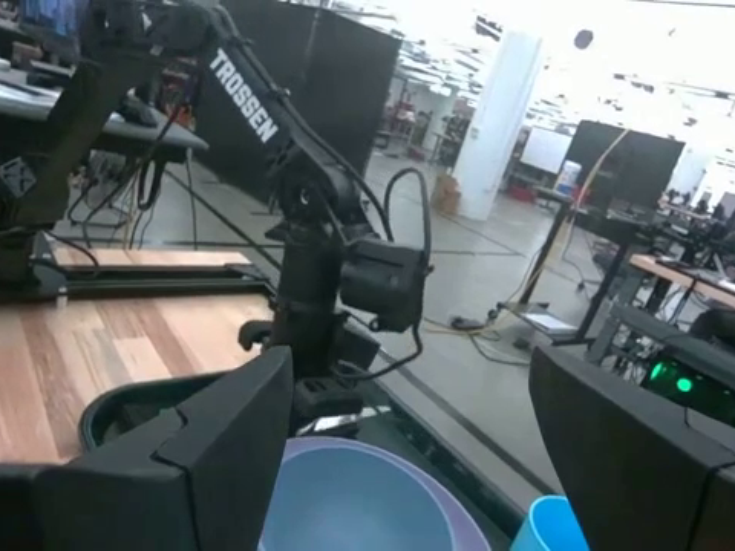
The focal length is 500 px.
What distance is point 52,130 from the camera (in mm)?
532

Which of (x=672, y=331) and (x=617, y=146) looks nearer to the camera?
(x=672, y=331)

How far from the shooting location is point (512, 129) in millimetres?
4648

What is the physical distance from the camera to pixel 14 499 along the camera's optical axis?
0.116 feet

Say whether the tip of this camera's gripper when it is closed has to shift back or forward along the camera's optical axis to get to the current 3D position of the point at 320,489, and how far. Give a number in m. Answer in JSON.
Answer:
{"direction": "forward", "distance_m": 0.302}

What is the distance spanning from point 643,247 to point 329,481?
312.5 centimetres

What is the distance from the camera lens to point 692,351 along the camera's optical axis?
85.43 inches

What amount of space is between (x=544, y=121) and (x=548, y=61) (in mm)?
506

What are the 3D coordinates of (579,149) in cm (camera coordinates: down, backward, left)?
(-83.2, -328.5, -139.6)

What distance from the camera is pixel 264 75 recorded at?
16.82 inches

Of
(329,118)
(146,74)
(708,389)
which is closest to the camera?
(146,74)

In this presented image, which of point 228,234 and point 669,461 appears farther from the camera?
point 228,234

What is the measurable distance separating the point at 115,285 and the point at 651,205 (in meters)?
3.17

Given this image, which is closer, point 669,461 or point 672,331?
point 669,461

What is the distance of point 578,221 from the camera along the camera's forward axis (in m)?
3.22

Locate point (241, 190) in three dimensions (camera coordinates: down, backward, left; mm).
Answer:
(-828, -4858, 1235)

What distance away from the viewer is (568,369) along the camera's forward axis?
9.1 centimetres

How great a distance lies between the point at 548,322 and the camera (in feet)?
11.49

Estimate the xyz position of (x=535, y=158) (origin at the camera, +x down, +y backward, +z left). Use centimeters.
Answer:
(-107.6, -458.8, -153.9)

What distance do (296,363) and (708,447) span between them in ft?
1.38

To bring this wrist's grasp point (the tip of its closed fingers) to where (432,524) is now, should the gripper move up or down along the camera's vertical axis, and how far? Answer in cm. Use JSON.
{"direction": "down", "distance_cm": 17.4}

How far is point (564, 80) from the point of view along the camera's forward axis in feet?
14.27

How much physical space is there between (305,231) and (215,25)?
19.4cm

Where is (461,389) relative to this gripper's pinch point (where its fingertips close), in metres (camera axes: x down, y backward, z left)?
(0.573, -2.476, -0.478)

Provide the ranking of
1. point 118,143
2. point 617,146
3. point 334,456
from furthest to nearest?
point 617,146 > point 118,143 > point 334,456

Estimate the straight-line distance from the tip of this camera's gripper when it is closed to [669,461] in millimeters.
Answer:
54

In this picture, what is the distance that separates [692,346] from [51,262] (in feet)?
7.94
